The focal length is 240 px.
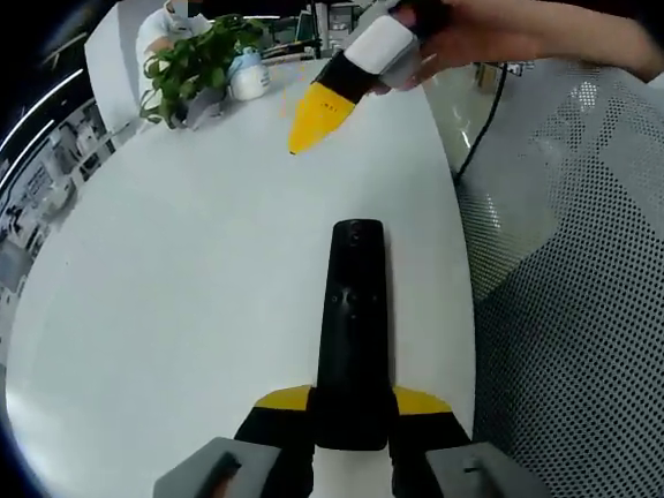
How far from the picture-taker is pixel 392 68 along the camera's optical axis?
0.328 ft

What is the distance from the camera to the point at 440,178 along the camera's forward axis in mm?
238

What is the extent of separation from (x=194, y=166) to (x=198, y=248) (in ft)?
0.642

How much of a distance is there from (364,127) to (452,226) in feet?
0.733

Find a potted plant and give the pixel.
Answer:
[191, 65]

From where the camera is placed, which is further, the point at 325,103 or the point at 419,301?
the point at 419,301

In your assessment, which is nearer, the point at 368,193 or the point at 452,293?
the point at 452,293

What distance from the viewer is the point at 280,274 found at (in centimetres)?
18.0

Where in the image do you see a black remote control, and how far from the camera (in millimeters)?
[351, 333], 116 millimeters

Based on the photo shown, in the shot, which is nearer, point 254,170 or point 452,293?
point 452,293

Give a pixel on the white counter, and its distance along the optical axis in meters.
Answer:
(180,270), 0.194 meters

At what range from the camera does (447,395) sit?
112 millimetres

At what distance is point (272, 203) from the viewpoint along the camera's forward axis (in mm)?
235

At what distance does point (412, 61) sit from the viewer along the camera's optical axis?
0.097 m

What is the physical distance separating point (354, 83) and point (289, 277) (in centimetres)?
13.6

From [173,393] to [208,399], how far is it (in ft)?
0.109

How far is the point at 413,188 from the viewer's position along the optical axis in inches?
9.03

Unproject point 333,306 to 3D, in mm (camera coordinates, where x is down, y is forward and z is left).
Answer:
(30, 128, -1)

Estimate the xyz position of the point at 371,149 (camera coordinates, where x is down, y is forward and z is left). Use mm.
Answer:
(-126, 285, -48)

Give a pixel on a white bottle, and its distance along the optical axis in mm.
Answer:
[249,75], 484 mm

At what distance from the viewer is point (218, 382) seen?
13.1cm
